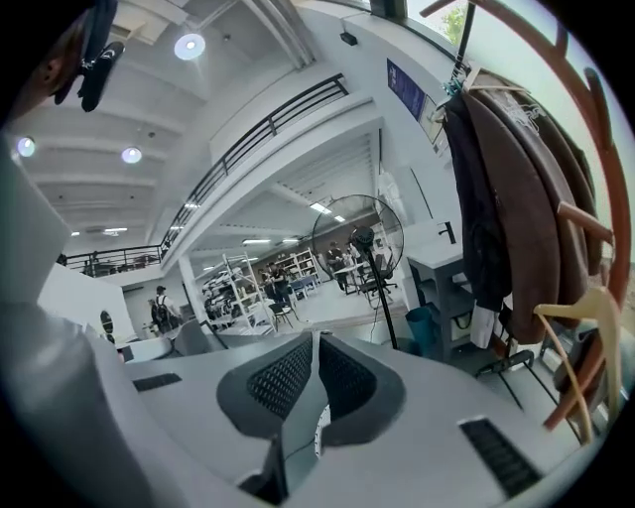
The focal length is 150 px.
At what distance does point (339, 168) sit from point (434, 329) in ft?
10.074

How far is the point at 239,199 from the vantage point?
2205 millimetres

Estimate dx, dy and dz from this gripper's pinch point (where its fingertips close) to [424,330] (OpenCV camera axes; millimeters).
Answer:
(864, 510, 856)

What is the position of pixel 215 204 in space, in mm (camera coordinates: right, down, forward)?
(-1868, -1027, 2401)

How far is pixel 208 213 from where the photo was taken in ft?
8.256

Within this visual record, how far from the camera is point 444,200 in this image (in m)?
0.977

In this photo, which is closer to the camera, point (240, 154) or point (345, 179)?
point (240, 154)

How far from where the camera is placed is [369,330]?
161.2 cm

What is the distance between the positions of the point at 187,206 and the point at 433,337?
547.3cm

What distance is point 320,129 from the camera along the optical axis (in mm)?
1559

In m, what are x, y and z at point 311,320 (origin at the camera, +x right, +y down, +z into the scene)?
(-0.100, 1.320, 3.080)

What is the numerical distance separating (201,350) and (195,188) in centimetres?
366.2

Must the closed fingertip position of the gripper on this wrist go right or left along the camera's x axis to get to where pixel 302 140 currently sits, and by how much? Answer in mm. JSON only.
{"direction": "left", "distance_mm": 173}

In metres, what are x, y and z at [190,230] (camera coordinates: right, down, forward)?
(-2.954, -0.684, 2.873)

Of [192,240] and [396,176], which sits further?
[192,240]

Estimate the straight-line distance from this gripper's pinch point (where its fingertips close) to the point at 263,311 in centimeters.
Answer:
356.2

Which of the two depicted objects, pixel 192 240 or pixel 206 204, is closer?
pixel 206 204

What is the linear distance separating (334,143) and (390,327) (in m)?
2.181

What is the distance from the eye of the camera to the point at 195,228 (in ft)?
9.074

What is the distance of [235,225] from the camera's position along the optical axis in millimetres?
3721

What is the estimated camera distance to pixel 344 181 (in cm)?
333.8

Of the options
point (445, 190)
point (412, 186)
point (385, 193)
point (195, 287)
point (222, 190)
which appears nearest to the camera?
point (445, 190)

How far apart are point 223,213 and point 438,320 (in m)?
3.314

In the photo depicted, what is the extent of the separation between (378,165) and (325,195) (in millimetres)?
1623

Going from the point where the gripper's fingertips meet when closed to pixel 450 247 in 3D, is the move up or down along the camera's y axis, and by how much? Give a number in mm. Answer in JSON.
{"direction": "up", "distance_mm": 138}

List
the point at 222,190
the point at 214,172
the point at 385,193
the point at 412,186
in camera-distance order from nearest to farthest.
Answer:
1. the point at 412,186
2. the point at 385,193
3. the point at 222,190
4. the point at 214,172

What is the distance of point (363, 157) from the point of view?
2.556m
